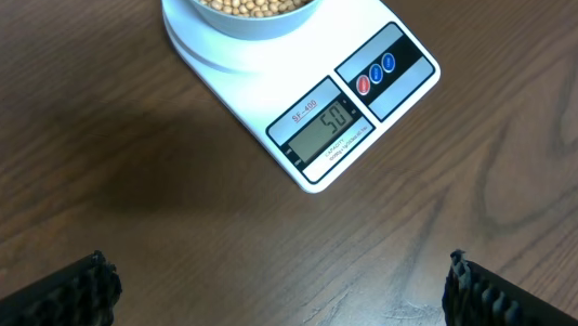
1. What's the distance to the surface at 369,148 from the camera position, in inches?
~11.2 in
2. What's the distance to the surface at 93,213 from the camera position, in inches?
~10.3 in
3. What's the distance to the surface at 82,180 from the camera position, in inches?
~10.5 in
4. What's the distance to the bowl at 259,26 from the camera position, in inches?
~8.7 in
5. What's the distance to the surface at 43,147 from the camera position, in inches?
~10.6 in
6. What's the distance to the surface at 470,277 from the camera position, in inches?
~3.5 in
